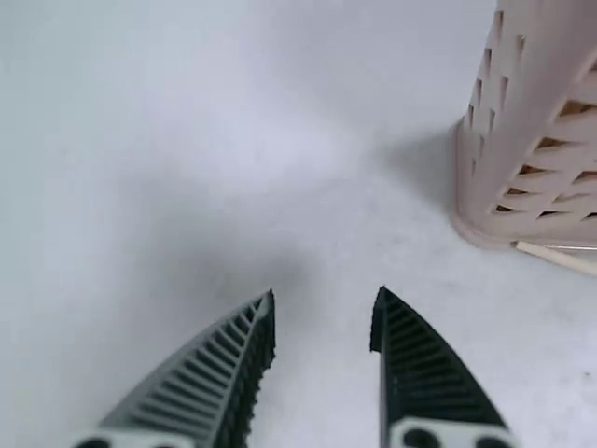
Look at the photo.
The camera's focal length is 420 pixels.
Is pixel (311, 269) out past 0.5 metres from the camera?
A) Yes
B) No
B
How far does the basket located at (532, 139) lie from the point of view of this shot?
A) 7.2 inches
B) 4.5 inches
B
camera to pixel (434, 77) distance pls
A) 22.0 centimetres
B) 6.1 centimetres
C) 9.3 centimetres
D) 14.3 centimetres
A
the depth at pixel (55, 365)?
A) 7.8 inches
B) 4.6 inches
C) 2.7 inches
A
